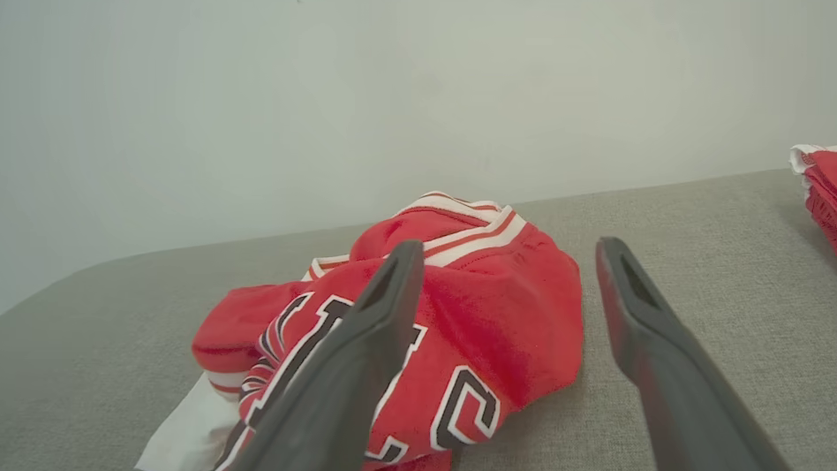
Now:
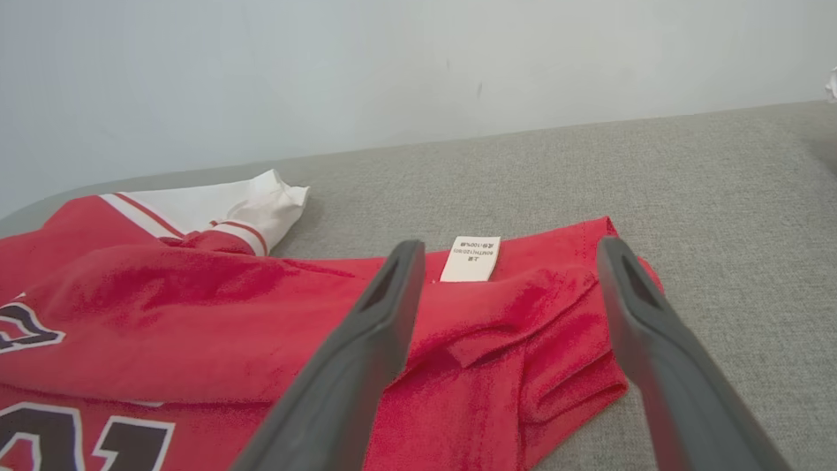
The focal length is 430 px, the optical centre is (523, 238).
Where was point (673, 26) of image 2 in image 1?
[659, 106]
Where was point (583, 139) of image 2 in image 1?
[582, 209]
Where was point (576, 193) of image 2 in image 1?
[576, 259]
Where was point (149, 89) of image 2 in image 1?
[189, 170]
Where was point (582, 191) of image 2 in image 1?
[581, 257]
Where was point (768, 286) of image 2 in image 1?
[744, 338]
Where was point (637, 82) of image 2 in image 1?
[630, 154]
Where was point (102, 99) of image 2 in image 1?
[145, 178]
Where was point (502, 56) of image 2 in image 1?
[508, 135]
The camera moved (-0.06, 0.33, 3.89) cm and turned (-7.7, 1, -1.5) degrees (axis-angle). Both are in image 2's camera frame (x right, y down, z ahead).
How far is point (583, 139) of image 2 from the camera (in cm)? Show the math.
In image 1: (582, 209)
Lens distortion: small
Without the rotation = (582, 209) rotated by (7.7, -1, 1.5) degrees = (577, 152)
Shift in y = 152 - 139 = 13 px
Pixels from centre = 152 - 238 = -86 px
Depth = (focal length * move down - pixels from centre * move ahead) / shift = (430 * 0.33 - (-86) * 3.89) / 13 = (141.9 - (-334.54)) / 13 = 476.44 / 13 = 36.6 cm
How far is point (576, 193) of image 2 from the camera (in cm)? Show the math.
In image 1: (576, 259)
Lens distortion: small
Without the rotation = (576, 259) rotated by (7.7, -1, 1.5) degrees = (569, 202)
Shift in y = 202 - 193 = 9 px, too small to triangulate
Depth by eye: about 28.7 cm
